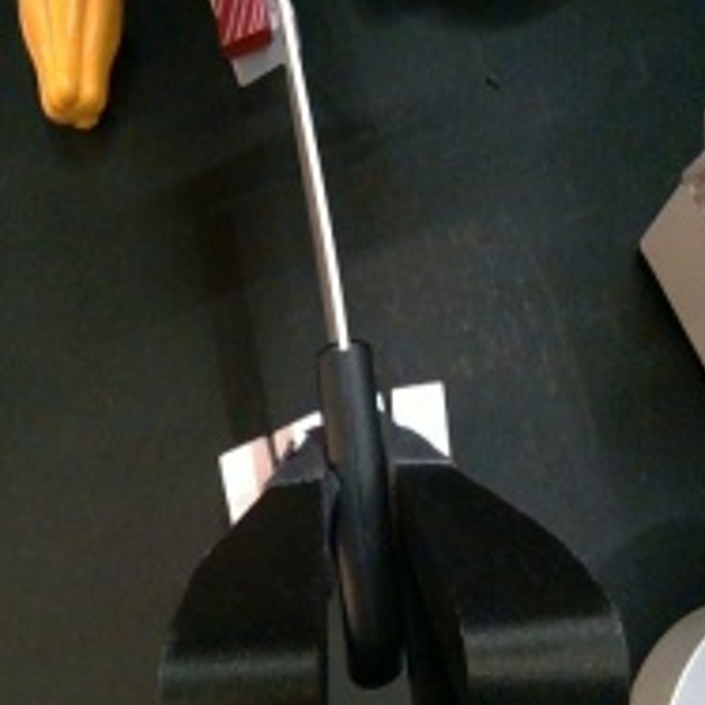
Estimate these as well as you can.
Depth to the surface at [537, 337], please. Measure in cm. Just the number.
28.7
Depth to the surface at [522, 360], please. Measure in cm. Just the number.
28.5
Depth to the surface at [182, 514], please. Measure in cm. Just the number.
28.5
